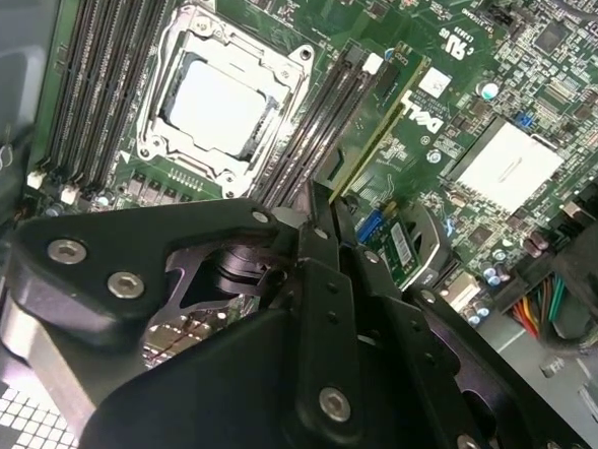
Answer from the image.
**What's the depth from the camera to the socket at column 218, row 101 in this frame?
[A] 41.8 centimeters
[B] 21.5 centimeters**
B

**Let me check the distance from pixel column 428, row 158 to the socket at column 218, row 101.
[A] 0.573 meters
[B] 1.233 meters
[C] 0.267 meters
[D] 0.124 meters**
D

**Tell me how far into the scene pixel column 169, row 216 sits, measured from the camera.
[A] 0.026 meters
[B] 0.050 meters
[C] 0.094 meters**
C

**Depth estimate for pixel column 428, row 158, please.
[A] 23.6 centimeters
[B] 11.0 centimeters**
A

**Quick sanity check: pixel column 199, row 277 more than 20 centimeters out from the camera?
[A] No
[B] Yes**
A

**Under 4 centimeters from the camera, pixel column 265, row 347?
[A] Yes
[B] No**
B

